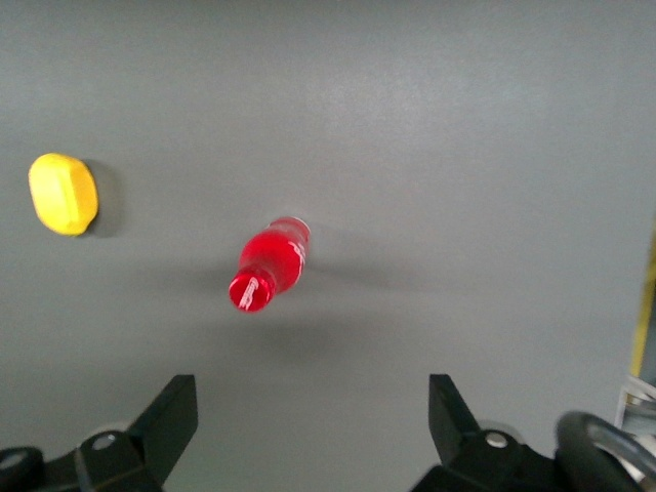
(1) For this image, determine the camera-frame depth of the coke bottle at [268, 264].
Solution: 28 cm
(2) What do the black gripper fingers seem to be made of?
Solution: Probably plastic or dark-coated metal.
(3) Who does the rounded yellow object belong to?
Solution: I can't tell from the photo who owns it.
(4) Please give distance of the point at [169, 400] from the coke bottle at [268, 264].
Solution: 16 cm
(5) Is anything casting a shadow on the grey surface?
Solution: Yes, several things are.
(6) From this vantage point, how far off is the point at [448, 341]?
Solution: 45 cm
